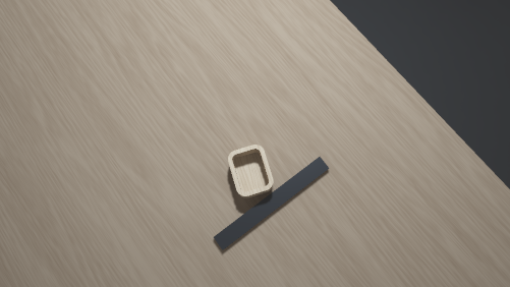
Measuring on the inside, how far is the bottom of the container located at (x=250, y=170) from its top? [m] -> 0.03
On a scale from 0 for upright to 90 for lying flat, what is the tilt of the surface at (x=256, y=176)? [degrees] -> 90
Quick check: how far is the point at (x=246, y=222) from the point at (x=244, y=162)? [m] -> 0.11
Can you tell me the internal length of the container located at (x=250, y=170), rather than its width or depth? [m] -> 0.07
